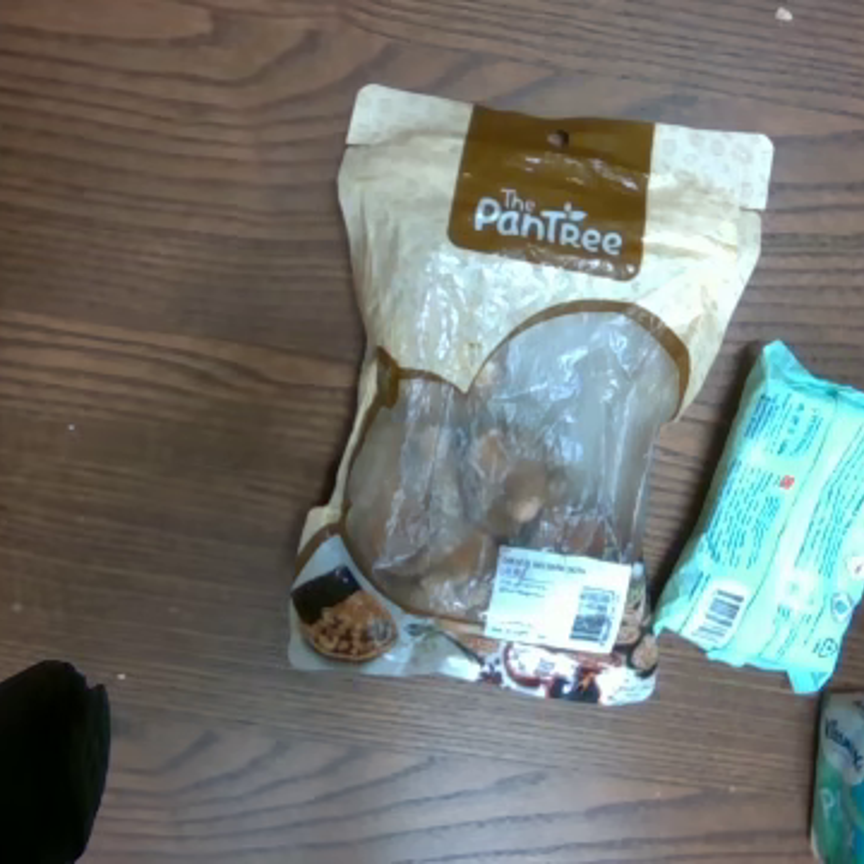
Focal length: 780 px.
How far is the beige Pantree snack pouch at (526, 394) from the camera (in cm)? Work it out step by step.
True span ≈ 21.6 cm
Edge pixels: (490, 680), (561, 120)
Span in pixels = sqrt((561 - 490)^2 + (680 - 120)^2) = 564 px
Distance = focal length * true span / span in pixels = 780 * 21.6 / 564 = 29.9 cm
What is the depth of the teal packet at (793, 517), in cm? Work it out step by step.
True span ≈ 11.8 cm
Edge pixels: (730, 664), (850, 386)
Span in pixels = sqrt((850 - 730)^2 + (664 - 386)^2) = 303 px
Distance = focal length * true span / span in pixels = 780 * 11.8 / 303 = 30.4 cm
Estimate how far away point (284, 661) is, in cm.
32.6
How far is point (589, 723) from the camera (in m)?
0.334
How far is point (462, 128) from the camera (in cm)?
29.2
